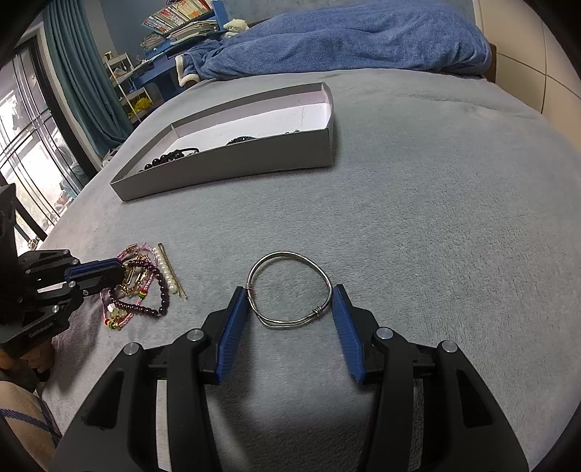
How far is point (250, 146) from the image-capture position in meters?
0.18

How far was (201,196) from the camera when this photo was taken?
205 millimetres

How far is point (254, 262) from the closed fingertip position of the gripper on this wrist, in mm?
32

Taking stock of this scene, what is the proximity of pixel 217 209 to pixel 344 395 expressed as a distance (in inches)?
6.54

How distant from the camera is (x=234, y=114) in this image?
32.9cm

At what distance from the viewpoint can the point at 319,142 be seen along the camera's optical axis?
16.9 centimetres

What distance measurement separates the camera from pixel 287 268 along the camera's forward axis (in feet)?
0.43

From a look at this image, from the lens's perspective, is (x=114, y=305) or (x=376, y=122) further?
(x=376, y=122)

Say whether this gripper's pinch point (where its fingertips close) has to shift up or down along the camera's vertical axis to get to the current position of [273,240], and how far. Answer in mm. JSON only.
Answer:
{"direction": "up", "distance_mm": 35}

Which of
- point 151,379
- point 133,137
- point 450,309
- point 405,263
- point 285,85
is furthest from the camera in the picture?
point 133,137

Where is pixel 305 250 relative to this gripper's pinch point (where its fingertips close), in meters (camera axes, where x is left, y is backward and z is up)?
(-0.010, -0.009, 0.029)

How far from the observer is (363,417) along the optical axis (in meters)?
0.07

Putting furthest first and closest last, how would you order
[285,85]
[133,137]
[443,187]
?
[133,137] > [285,85] > [443,187]

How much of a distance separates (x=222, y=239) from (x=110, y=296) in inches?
4.45

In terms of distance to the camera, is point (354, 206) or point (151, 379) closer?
point (151, 379)

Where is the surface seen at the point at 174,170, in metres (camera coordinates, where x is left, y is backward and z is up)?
(0.119, -0.205, 0.071)

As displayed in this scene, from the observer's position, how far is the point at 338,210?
0.502 ft

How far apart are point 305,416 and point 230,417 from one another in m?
0.04

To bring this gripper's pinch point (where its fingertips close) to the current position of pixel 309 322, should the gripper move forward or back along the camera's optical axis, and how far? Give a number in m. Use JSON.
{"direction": "back", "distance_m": 0.022}

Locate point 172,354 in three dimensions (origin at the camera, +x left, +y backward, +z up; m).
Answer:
(0.040, -0.063, -0.041)

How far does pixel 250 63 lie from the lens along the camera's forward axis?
737 millimetres

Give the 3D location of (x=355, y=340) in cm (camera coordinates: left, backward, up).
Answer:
(-2.6, -7.5, -3.8)

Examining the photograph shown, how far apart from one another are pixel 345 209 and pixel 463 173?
126 millimetres

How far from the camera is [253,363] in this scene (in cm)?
9.8

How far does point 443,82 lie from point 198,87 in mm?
890

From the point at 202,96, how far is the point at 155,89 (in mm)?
1534

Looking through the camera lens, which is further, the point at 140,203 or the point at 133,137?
the point at 133,137
